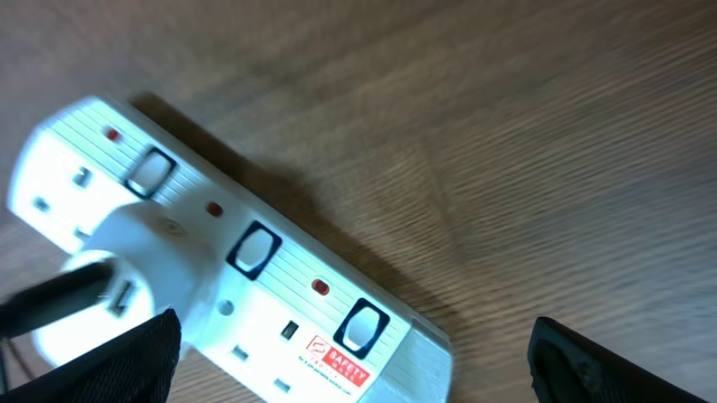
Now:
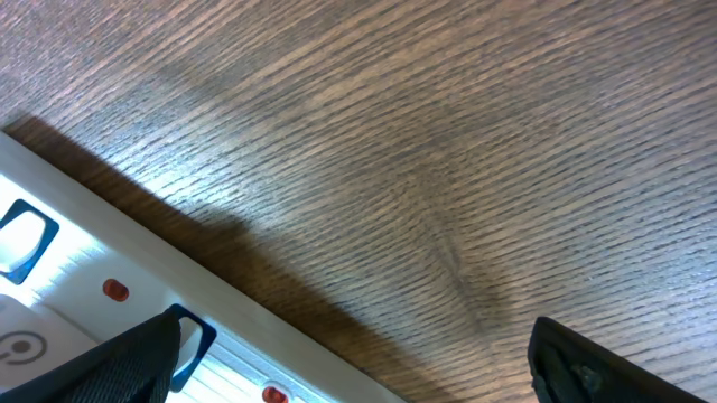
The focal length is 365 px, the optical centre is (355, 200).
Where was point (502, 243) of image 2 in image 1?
[476, 190]
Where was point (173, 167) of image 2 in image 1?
[253, 134]
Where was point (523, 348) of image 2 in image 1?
[489, 266]
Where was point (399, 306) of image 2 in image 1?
[405, 234]
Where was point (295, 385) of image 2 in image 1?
[335, 280]
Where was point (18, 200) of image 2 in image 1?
[152, 146]
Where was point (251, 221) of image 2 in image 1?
[305, 173]
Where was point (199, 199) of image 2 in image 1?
[270, 158]
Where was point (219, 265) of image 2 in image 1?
[278, 205]
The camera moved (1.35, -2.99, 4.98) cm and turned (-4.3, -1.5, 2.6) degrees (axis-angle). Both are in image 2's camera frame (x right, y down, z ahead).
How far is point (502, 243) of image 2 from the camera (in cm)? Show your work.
In image 1: (476, 190)
Lens distortion: small
With the camera's turn undone = (476, 190) rotated by (4.3, 1.5, -2.6) degrees = (486, 156)
Shift in y = 156 - 243 = -87 px
Pixels from centre = 156 - 200 = -44 px
Depth = (focal length × move down - pixels from centre × move ahead) / shift = (365 × (-2.99) - (-44) × 4.98) / (-87) = (-1091.35 - (-219.12)) / (-87) = -872.23 / (-87) = 10.0 cm
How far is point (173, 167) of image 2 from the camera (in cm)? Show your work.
In image 1: (253, 134)
Lens distortion: small
With the camera's turn undone = (253, 134) rotated by (4.3, 1.5, -2.6) degrees = (258, 110)
Shift in x = 258 - 173 = 85 px
Pixels from centre = 258 - 355 = -97 px
Depth = (focal length × move right - pixels from centre × move ahead) / shift = (365 × 1.35 - (-97) × 4.98) / 85 = (492.75 - (-483.06)) / 85 = 975.81 / 85 = 11.5 cm
